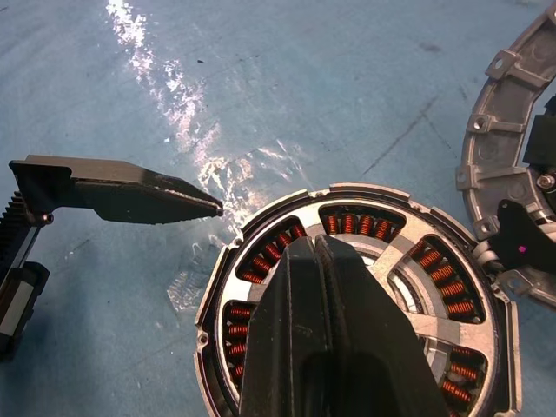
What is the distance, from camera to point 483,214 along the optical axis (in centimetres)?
11.0

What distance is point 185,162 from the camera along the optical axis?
0.629 feet

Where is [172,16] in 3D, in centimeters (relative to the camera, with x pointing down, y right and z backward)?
(-14.8, -7.6, -25.9)

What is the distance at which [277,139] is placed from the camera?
0.194 metres

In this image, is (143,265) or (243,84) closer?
(143,265)

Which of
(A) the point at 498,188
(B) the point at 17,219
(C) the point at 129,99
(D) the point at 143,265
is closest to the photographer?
(A) the point at 498,188

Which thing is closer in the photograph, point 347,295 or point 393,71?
point 347,295

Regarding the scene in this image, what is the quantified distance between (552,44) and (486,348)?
0.088 metres

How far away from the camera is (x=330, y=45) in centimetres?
22.3

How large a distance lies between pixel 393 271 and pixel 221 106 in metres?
0.144

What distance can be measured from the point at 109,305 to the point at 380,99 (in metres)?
0.180

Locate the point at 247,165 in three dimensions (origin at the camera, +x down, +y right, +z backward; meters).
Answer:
(-0.024, -0.014, -0.188)

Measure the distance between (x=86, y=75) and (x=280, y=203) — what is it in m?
0.200

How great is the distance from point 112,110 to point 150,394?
0.169 meters

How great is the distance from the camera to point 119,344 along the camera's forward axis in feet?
0.488

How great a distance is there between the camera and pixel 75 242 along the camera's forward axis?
17.4 centimetres

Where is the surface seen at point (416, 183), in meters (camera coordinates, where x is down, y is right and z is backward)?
(-0.013, 0.071, -0.168)

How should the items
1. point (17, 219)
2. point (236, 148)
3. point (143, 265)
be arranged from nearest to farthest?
1. point (17, 219)
2. point (143, 265)
3. point (236, 148)

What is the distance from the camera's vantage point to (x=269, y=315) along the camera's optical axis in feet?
0.227

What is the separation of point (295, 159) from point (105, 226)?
106 millimetres

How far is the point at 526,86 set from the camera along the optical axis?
0.328ft

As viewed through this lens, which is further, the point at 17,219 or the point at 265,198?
the point at 265,198

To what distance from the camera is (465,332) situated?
0.336 ft
